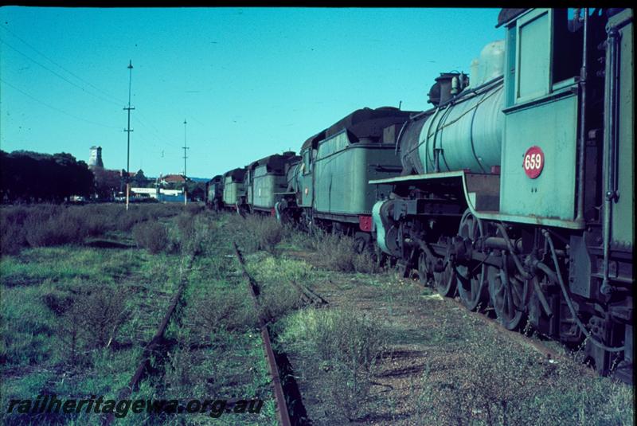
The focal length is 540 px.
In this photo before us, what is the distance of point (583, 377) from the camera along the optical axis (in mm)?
4562

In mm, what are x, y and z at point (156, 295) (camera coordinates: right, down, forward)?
(-2825, 1444, 9398)

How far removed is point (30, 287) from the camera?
9102 mm

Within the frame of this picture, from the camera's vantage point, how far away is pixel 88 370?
17.2 feet

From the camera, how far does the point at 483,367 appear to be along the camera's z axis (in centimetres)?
403

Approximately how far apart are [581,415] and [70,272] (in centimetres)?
1007

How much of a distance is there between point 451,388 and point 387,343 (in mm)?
1854

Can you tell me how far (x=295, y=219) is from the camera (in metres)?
23.2

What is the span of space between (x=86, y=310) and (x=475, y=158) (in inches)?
204

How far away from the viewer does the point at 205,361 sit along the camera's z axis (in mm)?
5461

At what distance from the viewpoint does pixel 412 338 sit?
6422mm

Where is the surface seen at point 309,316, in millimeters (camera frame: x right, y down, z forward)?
(-119, 1349, 7023)

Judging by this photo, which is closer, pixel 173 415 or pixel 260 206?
pixel 173 415

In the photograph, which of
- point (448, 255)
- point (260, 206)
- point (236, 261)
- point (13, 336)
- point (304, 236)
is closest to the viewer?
point (13, 336)

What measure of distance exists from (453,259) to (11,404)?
17.3 ft

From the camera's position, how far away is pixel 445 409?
3.90m

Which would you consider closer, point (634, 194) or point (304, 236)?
point (634, 194)

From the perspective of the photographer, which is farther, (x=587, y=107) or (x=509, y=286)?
(x=509, y=286)

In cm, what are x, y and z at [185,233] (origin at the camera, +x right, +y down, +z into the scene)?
(-542, 84, 2191)

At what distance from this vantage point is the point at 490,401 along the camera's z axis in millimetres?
3850

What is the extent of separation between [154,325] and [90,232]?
14534 mm

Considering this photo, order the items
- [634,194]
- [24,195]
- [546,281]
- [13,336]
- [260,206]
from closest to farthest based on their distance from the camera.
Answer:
[634,194] → [546,281] → [13,336] → [260,206] → [24,195]

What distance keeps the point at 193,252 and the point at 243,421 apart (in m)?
12.6
